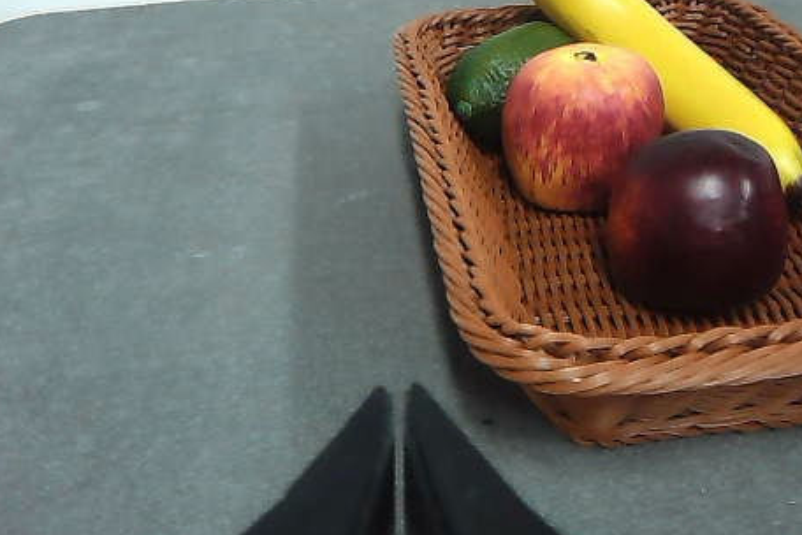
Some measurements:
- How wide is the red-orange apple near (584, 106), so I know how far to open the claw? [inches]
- 2.6in
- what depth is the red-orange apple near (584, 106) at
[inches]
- 12.7in
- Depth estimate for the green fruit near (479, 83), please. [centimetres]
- 38.9cm
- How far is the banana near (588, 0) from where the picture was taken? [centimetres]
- 39.6cm
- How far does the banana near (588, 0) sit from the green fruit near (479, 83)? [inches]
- 2.7in
